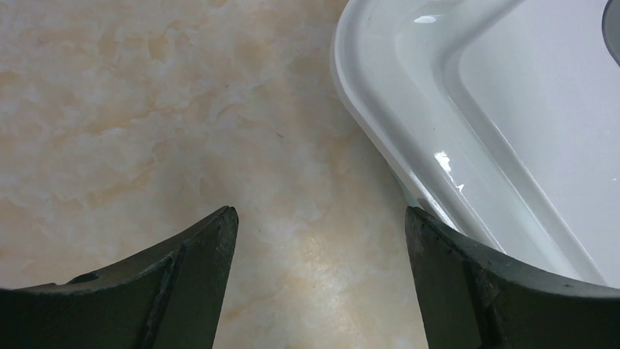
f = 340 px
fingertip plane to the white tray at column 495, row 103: 1.7 cm
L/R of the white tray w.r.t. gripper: right
